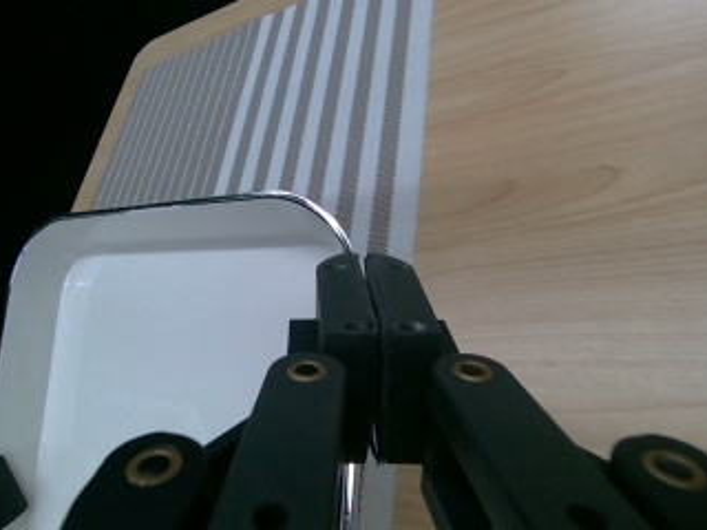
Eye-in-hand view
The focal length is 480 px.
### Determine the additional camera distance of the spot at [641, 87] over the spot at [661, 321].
roughly 4 centimeters

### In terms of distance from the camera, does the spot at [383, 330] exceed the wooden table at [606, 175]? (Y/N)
N

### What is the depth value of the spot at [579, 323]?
roughly 19 centimeters

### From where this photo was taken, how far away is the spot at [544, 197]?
roughly 22 centimeters

